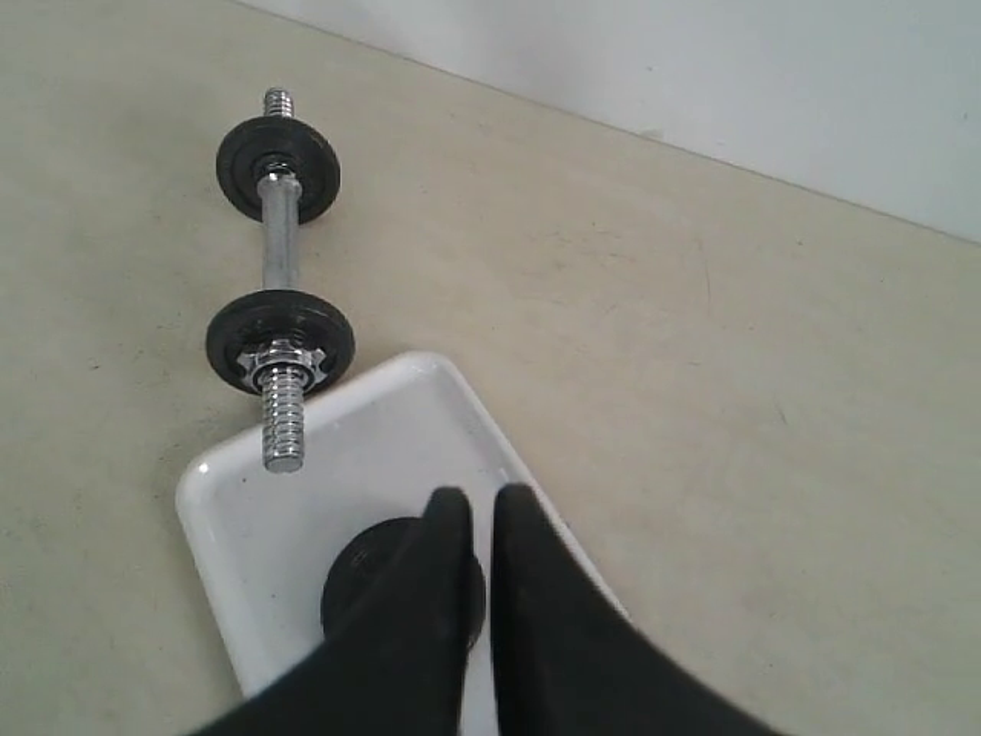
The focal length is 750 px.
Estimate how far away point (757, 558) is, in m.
0.447
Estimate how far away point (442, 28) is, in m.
0.710
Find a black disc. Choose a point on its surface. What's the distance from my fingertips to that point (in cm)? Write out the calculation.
Where the fingertips would meet: at (484, 537), depth ~ 12.0 cm
Black disc: at (261, 144), depth ~ 56.0 cm
Ahead = object depth - fingertip depth = 56.0 - 12.0 = 44.0 cm
Right of the fingertips ~ -16.7 cm
Down from the fingertips ~ -17.3 cm
Distance = sqrt(ahead**2 + right**2 + down**2) = sqrt(44.0**2 + (-16.7)**2 + (-17.3)**2) = 50.1 cm
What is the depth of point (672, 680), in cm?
6.9
